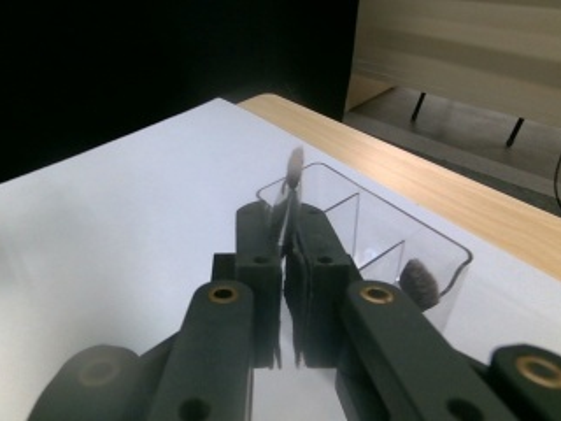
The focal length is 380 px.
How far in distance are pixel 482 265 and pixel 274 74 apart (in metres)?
0.95

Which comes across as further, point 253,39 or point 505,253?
point 253,39

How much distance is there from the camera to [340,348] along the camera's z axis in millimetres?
80

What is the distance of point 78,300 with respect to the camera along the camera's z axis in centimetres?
33.0

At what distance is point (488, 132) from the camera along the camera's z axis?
69.36 inches

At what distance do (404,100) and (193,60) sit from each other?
140.3 centimetres

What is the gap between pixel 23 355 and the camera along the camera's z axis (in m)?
0.29

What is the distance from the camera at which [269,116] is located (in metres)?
0.62

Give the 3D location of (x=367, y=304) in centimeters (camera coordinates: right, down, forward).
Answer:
(1.5, 1.7, 6.9)

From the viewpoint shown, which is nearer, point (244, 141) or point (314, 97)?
point (244, 141)

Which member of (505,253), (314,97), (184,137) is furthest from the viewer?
(314,97)

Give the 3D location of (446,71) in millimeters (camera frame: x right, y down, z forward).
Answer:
(593, -505, 1433)

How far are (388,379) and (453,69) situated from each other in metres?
1.57

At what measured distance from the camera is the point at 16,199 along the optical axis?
1.506 ft

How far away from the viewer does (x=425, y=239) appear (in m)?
0.24

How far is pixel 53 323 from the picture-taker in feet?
1.02

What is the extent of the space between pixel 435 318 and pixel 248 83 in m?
0.99
